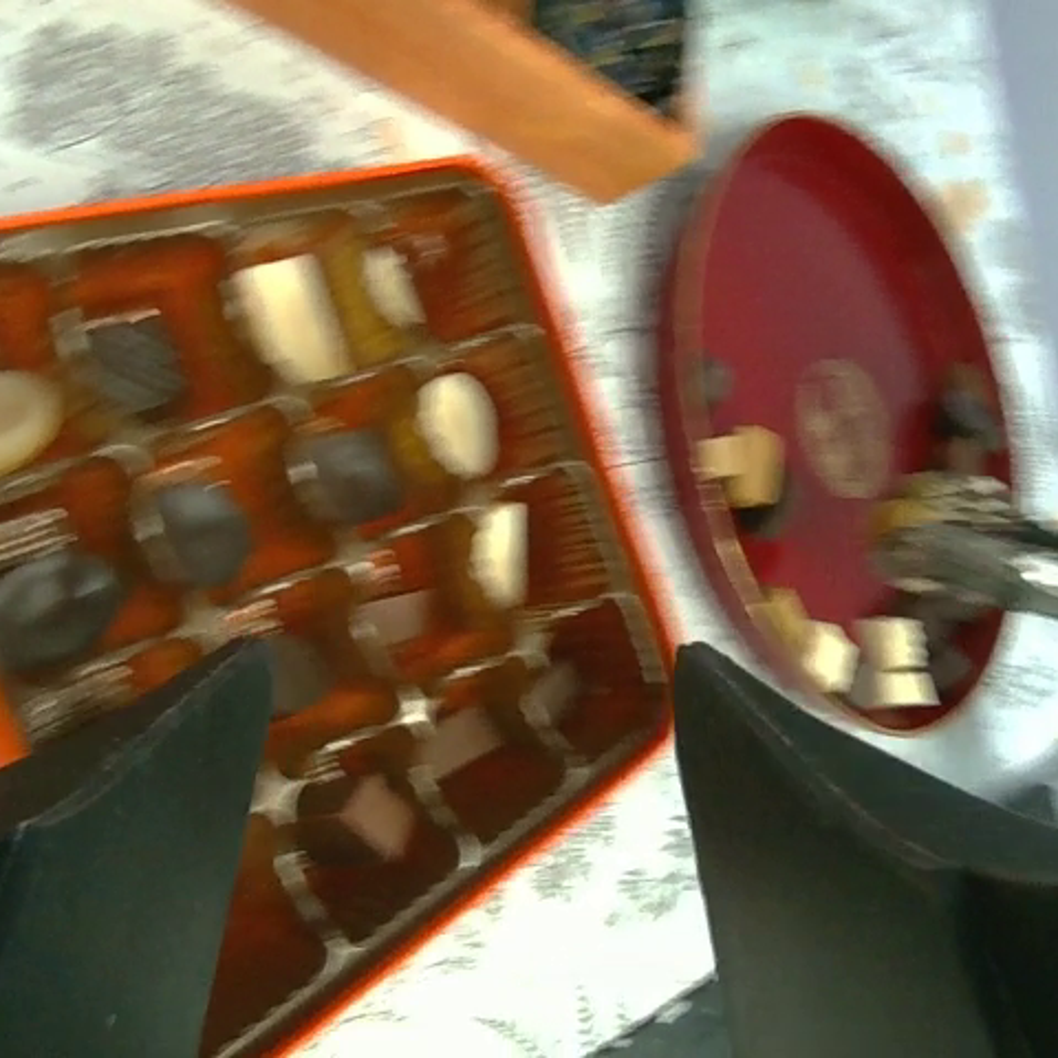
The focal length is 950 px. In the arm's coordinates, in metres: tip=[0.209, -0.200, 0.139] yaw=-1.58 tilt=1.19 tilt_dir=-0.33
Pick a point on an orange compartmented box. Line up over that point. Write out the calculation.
Orange compartmented box: at (197, 413)
Going straight down, the gripper lands at: (165, 690)
Offset right in the image ≈ -0.007 m, after correcting for the viewing angle (in raw pixels, the point is right of the landing spot)
Offset up in the image ≈ 0.068 m
Image right, in the arm's axes = (cos(yaw), sin(yaw)) = (cos(-1.58), sin(-1.58)) = (-0.009, -1.000)
Image up, in the arm's axes = (-sin(yaw), cos(yaw)) = (1.000, -0.009)
Move = offset right · image right + offset up · image up = -0.007 · (-0.009, -1.000) + 0.068 · (1.000, -0.009) = (0.068, 0.006) m
Goal = tip + move = (0.209, -0.200) + (0.068, 0.006) = (0.277, -0.194) m
Length of the move = √(0.068² + 0.006²) = 0.068 m
Already lined up (within 0.02 m)? 0.068 ≥ 0.02, so no
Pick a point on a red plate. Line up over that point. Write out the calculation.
Red plate: at (814, 287)
Going straight down, the gripper lands at: (165, 690)
Offset right in the image ≈ 0.310 m
Offset up in the image ≈ 0.208 m
Image right, in the arm's axes = (cos(yaw), sin(yaw)) = (cos(-1.58), sin(-1.58)) = (-0.009, -1.000)
Image up, in the arm's axes = (-sin(yaw), cos(yaw)) = (1.000, -0.009)
Move = offset right · image right + offset up · image up = 0.310 · (-0.009, -1.000) + 0.208 · (1.000, -0.009) = (0.205, -0.312) m
Goal = tip + move = (0.209, -0.200) + (0.205, -0.312) = (0.414, -0.512) m
Length of the move = √(0.205² + (-0.312)²) = 0.373 m
Already lined up (within 0.02 m)? 0.373 ≥ 0.02, so no
